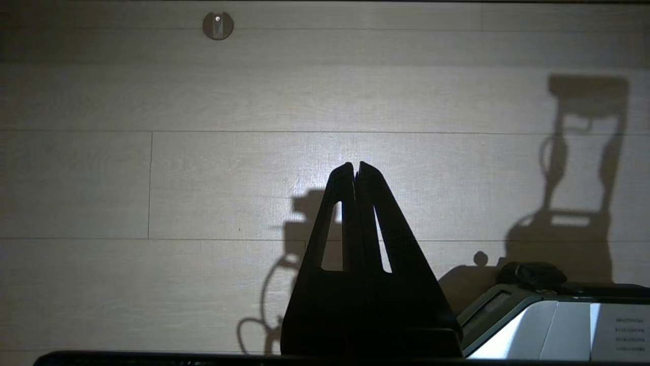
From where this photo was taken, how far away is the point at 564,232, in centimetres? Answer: Somewhere near 60.1 centimetres.
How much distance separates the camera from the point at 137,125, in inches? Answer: I'd say 23.8 inches.
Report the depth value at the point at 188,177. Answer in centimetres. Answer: The depth is 60.2 centimetres.
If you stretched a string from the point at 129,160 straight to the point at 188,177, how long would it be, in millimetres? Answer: Around 113 millimetres.
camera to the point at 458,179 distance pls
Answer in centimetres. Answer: Roughly 60.4 centimetres.
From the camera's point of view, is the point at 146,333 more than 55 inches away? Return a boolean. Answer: False
